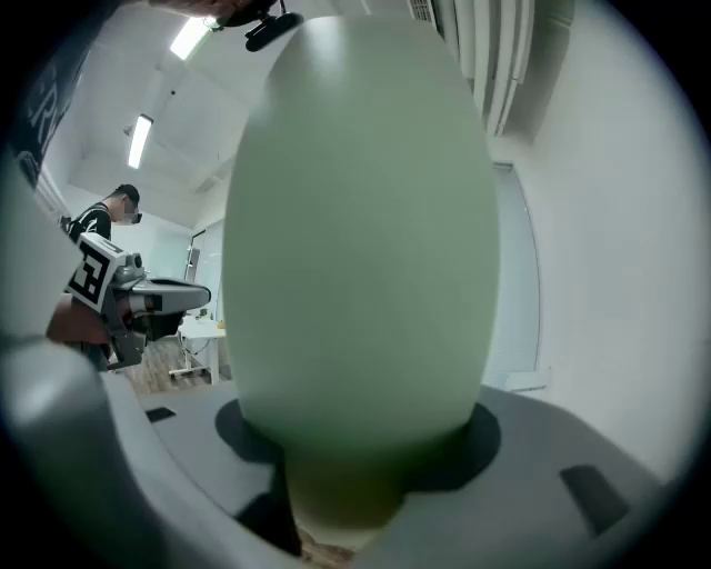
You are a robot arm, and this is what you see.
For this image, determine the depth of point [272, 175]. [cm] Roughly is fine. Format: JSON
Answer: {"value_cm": 5}
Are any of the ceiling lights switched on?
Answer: Yes, they are.
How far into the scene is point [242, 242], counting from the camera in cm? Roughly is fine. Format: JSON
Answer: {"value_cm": 5}
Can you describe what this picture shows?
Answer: A fisheye view from a gripper shows a large pale green rounded object up close, with a person in a cap and a grey device bearing a black-and-white marker in a white room behind it.
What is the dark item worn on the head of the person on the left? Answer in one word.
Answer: Cap
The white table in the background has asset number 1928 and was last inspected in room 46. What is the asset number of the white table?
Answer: The white table's asset number is 1928.
